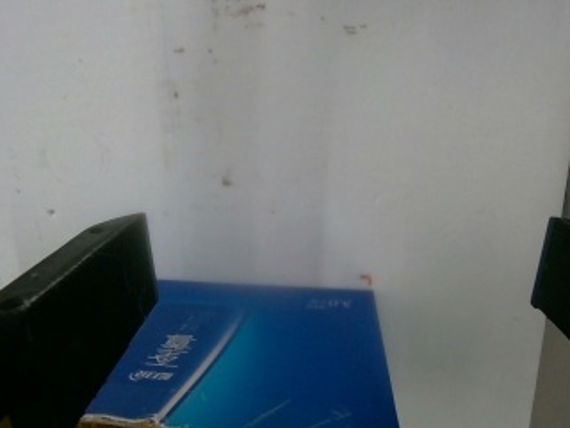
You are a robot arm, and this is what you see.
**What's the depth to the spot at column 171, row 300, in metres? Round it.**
I'd say 0.30 metres.

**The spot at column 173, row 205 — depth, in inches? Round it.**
13 inches from the camera.

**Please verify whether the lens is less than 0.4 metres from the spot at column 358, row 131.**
Yep.

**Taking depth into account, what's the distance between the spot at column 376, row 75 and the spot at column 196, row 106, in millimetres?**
They're about 136 millimetres apart.

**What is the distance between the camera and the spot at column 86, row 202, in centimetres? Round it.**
33 centimetres, roughly.

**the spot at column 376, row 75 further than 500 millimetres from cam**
Nope.

